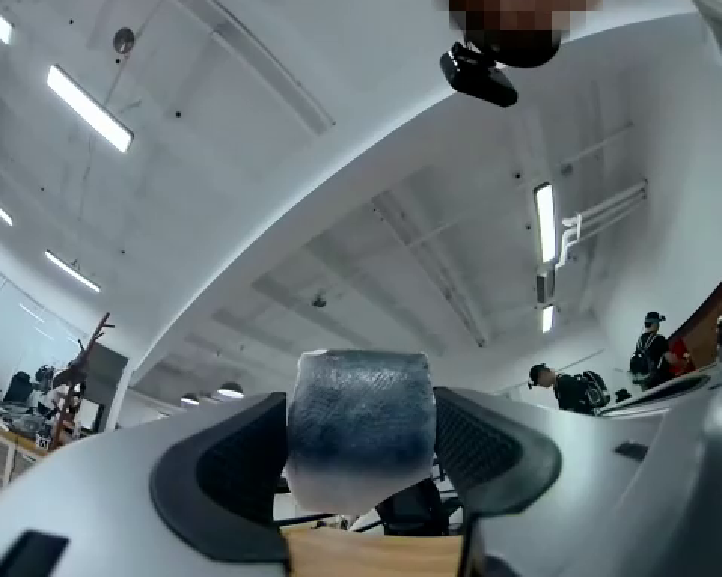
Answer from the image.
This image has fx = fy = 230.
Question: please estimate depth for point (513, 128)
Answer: I'd say 1776 millimetres.

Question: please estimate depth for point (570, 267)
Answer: I'd say 2695 millimetres.

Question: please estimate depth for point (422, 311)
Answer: I'd say 4550 millimetres.

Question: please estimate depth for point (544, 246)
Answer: I'd say 2297 millimetres.

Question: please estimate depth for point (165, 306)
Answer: I'd say 4084 millimetres.

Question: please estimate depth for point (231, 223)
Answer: I'd say 2793 millimetres.

